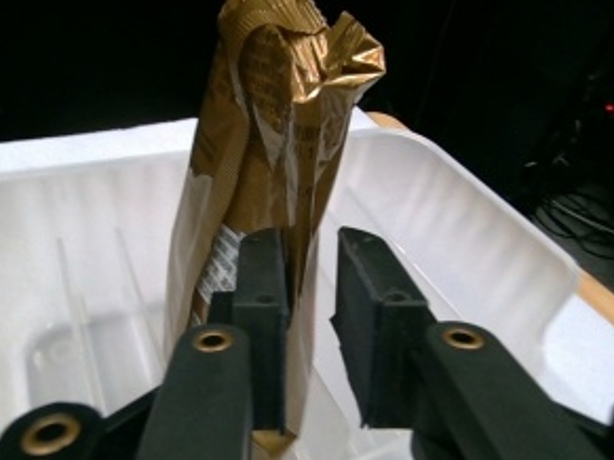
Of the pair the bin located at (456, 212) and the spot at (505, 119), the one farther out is the spot at (505, 119).
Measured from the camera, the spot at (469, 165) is 1.60 metres away.
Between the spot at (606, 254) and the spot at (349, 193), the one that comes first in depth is the spot at (349, 193).
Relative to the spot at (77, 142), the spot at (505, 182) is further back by 1.19 metres.
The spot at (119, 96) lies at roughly 1.16 metres from the camera.
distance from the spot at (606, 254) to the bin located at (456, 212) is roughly 1.62 metres
